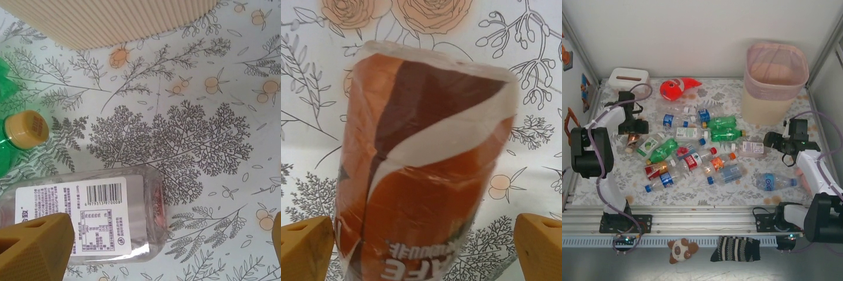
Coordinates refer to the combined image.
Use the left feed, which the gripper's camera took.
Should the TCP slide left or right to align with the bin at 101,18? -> left
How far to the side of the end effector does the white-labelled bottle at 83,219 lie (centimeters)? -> 6 centimeters left
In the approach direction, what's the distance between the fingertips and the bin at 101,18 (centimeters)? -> about 14 centimeters
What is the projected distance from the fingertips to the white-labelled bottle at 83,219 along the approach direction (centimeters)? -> about 5 centimeters
